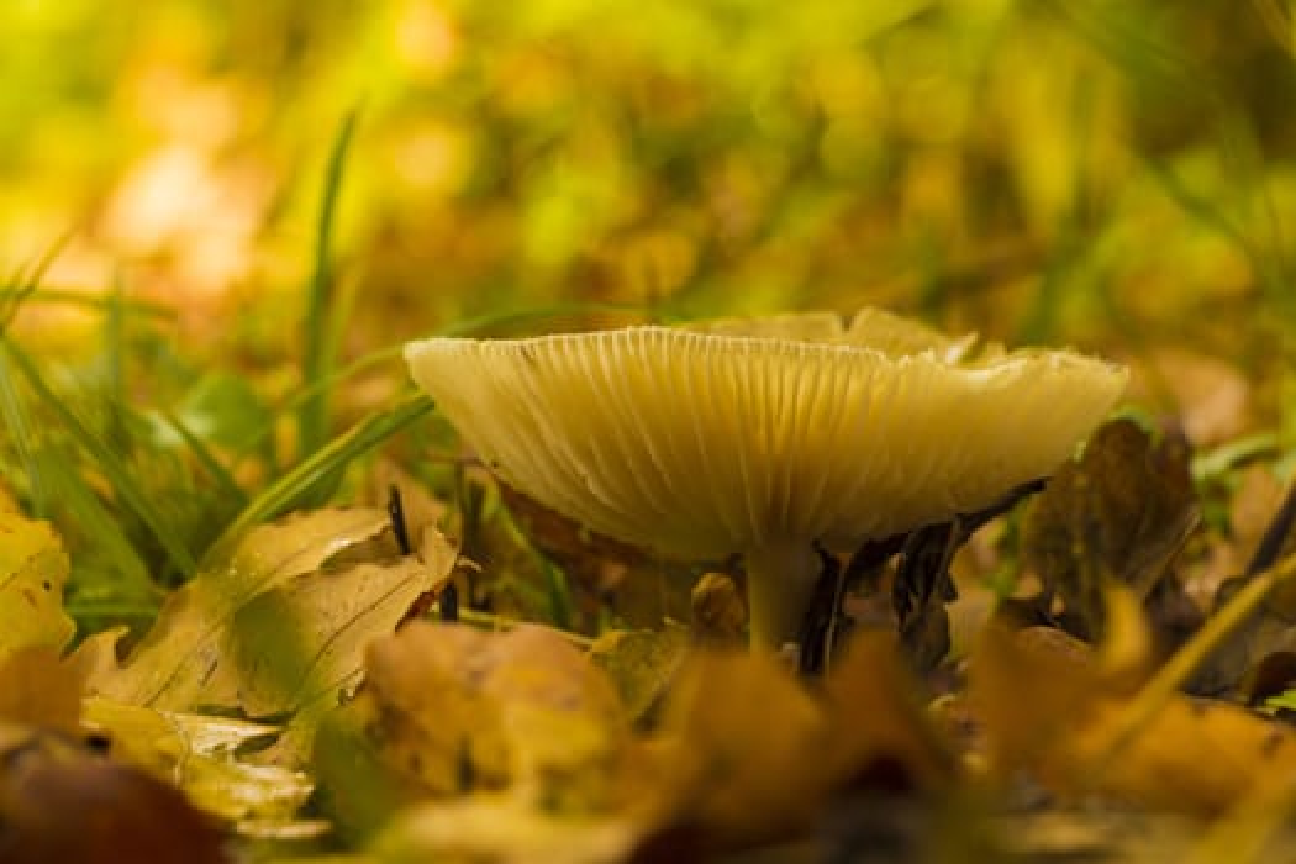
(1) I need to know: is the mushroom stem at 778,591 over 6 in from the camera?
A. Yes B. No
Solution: A
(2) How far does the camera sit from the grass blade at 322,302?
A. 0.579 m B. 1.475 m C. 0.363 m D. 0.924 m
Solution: C
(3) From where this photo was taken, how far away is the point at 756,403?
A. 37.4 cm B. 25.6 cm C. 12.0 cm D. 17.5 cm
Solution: B
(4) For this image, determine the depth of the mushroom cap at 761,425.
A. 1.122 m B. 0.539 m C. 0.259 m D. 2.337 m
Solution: C
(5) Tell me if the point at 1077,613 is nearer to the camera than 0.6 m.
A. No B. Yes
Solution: B
